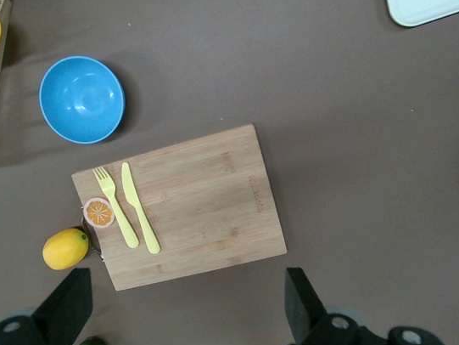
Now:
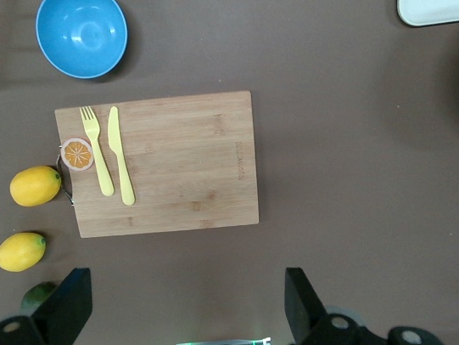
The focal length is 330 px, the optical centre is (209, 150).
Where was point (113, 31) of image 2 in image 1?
[110, 92]
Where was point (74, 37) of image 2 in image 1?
[77, 106]
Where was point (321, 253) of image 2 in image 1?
[360, 273]
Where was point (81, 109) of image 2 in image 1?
[94, 170]
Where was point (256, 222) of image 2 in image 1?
[284, 251]
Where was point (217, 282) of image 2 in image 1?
[257, 317]
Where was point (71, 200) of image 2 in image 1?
[101, 256]
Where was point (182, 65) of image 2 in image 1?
[182, 111]
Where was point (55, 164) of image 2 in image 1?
[81, 224]
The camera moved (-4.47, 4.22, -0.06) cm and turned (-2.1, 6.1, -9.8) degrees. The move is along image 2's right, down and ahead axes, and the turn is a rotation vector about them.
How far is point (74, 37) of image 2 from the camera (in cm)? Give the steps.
Match in image 1: (77, 106)
Lens distortion: small
With the camera's turn undone = (77, 106) rotated by (2.1, -6.1, 9.8) degrees = (45, 65)
Shift in x = 45 − 74 = -29 px
Pixels from centre = 45 − 209 = -164 px
Depth = (focal length × move right − pixels from centre × move ahead) ÷ shift = (330 × (-4.47) − (-164) × (-0.06)) ÷ (-29) = (-1475.1 − 9.84) ÷ (-29) = -1484.94 ÷ (-29) = 51.2 cm
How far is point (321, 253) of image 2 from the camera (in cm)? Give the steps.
Match in image 1: (360, 273)
Lens distortion: small
With the camera's turn undone = (360, 273) rotated by (2.1, -6.1, 9.8) degrees = (297, 275)
Shift in x = 297 − 321 = -24 px
Pixels from centre = 297 − 209 = 88 px
Depth = (focal length × move right − pixels from centre × move ahead) ÷ shift = (330 × (-4.47) − 88 × (-0.06)) ÷ (-24) = (-1475.1 − (-5.28)) ÷ (-24) = -1469.82 ÷ (-24) = 61.2 cm
